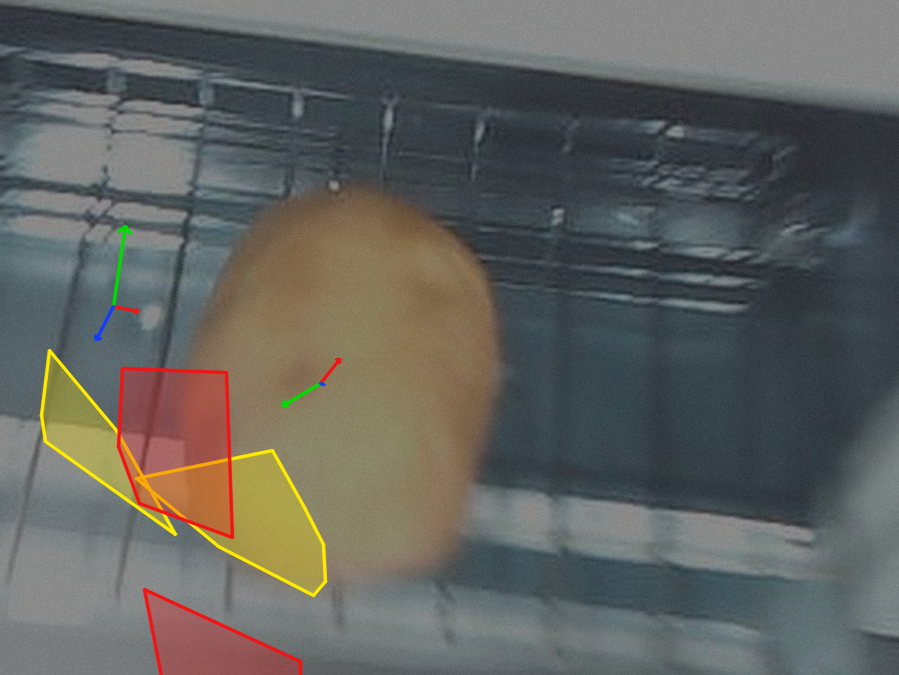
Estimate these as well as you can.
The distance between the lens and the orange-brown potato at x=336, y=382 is 25.9 cm.
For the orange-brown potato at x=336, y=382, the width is 5.9 cm.
